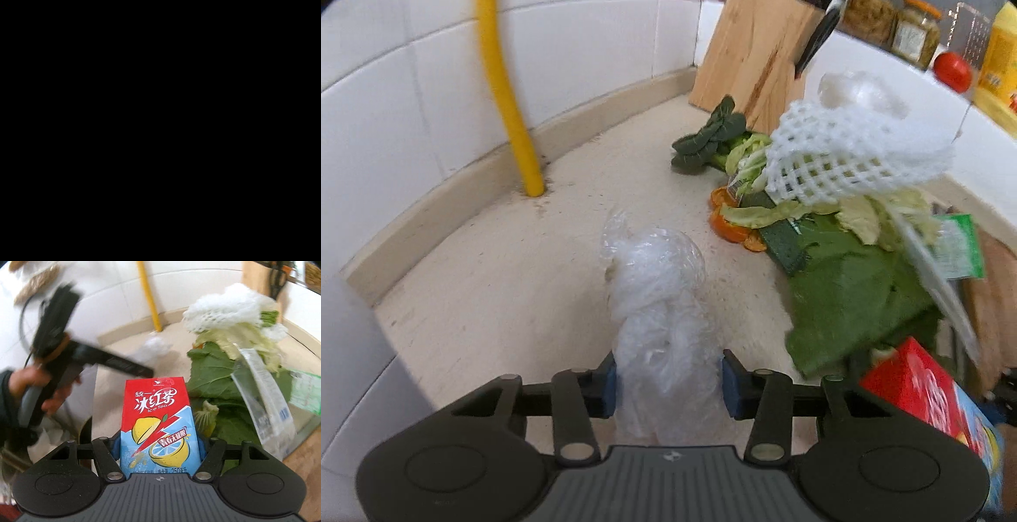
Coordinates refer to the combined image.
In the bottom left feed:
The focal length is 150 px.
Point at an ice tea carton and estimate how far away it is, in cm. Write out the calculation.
Position in the image: (158, 421)
Endpoints: (121, 428), (194, 425)
Span in pixels = sqrt((194 - 121)^2 + (428 - 425)^2) = 73 px
Physical span: about 5.9 cm
Depth = focal length * physical span / span in pixels = 150 * 5.9 / 73 = 12.1 cm
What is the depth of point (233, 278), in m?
0.351
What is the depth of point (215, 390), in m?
0.185
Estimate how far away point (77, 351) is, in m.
0.132
